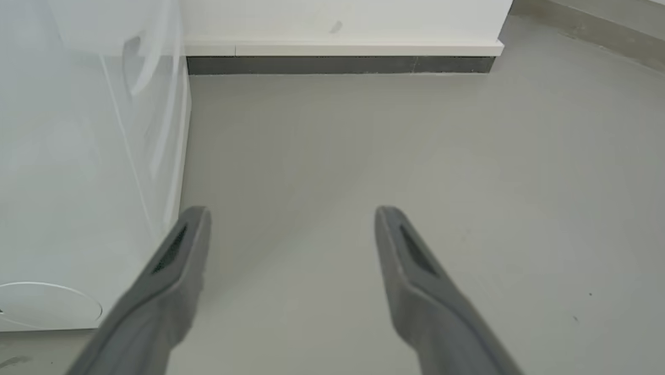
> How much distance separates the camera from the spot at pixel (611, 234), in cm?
69.9
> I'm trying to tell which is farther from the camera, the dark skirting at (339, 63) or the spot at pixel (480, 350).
dark skirting at (339, 63)
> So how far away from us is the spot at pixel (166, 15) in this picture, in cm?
58.6
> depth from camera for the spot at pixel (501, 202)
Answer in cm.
72.1
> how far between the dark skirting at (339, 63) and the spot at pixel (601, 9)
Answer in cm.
80.5
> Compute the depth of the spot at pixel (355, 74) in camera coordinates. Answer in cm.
95.4
